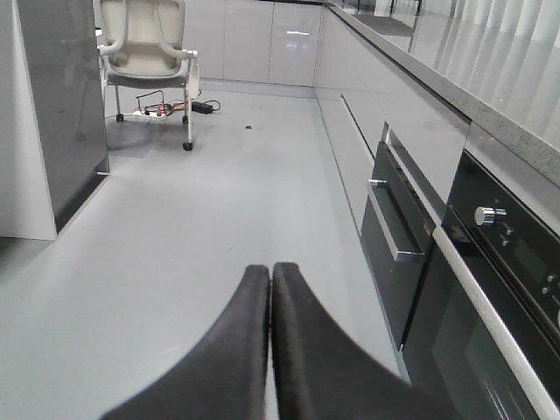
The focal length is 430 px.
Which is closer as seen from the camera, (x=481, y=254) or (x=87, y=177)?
(x=481, y=254)

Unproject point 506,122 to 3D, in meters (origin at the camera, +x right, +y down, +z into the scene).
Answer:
(0.370, -0.109, 0.682)

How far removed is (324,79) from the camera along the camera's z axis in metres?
3.24

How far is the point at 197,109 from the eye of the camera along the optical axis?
333.9 centimetres

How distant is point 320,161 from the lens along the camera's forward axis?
102.83 inches

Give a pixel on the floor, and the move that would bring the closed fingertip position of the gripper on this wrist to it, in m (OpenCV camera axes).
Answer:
(220,200), offset (-0.239, 0.014, 1.965)

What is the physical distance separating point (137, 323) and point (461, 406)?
935 mm

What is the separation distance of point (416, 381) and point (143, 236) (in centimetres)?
116.2

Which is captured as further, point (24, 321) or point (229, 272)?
point (229, 272)

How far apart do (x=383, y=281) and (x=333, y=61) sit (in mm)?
1787

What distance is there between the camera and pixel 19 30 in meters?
1.36

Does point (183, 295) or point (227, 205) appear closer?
point (183, 295)

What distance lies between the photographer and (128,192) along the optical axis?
6.868ft

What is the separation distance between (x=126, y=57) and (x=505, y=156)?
2130 mm

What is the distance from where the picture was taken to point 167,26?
2.25 m

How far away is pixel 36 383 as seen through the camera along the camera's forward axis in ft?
3.73

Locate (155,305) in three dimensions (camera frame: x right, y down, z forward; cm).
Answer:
(-37.3, 37.3, 142.0)

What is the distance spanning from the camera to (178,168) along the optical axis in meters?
2.38
